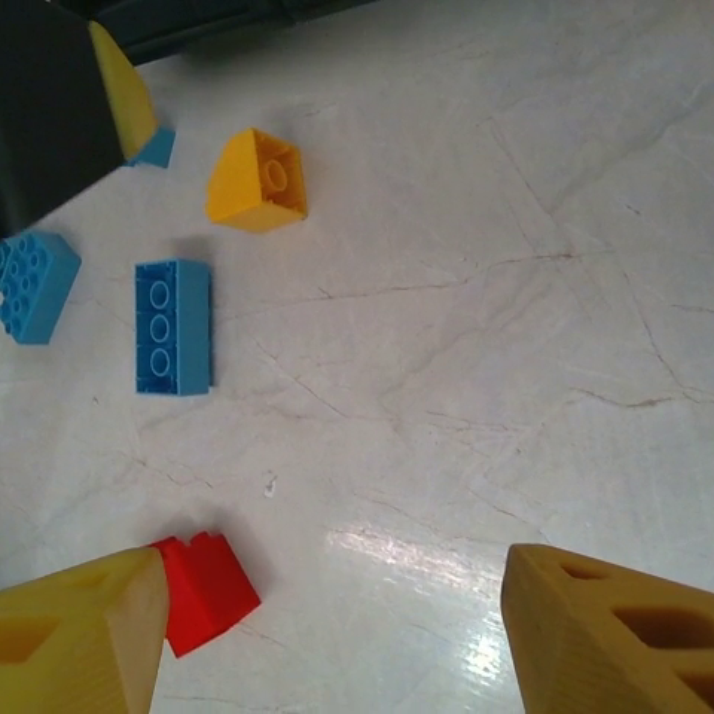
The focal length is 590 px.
Seen from my wrist camera, is the red lego at (204, 594) above or below my line, and how far?
Answer: That's 13.5cm down, gripper frame.
Left/right offset of the red lego at (204, 594) with respect to the end effector?
Answer: From here, 5.5cm to the left.
i need the depth for the red lego at (204, 594)
Answer: Estimated at 25.8cm.
